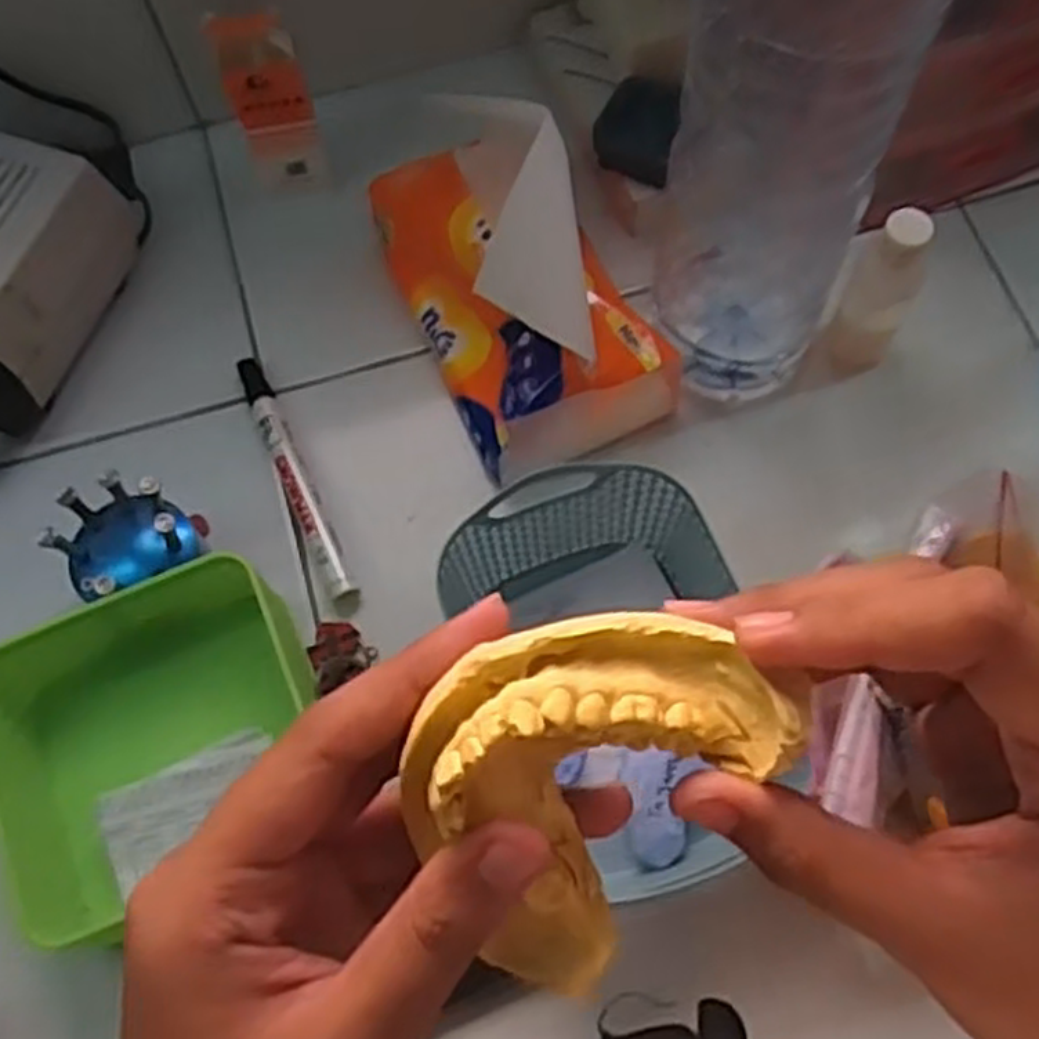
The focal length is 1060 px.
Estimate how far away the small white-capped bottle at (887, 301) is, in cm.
51.7
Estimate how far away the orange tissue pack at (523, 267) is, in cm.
51.6
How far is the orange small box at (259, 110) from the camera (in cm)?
56.8
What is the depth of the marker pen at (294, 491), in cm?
53.7
